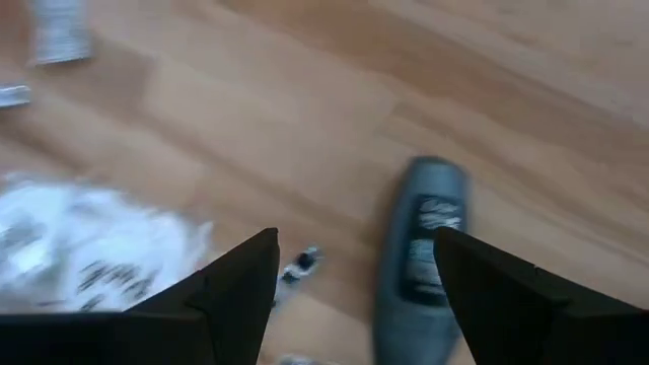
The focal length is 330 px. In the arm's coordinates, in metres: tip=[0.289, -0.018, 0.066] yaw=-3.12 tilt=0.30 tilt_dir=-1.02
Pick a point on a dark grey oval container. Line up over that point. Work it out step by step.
Dark grey oval container: pixel (424, 252)
Going straight down, the gripper lands at: (371, 200)
Offset right in the image ≈ 0.028 m
Offset up in the image ≈ -0.025 m
Image right, in the arm's axes = (cos(yaw), sin(yaw)) = (cos(-3.12), sin(-3.12)) = (-1.000, -0.022)
Image up, in the arm's axes = (-sin(yaw), cos(yaw)) = (0.022, -1.000)
Move = offset right * image right + offset up * image up = 0.028 * (-1.000, -0.022) + (-0.025) * (0.022, -1.000) = (-0.029, 0.024) m
New position = tip + move = (0.289, -0.018) + (-0.029, 0.024) = (0.260, 0.006) m
Distance to move = sqrt((-0.029)^2 + 0.024^2) = 0.038 m
Lined up before the move (within 0.02 m)? 0.038 >= 0.02, so no
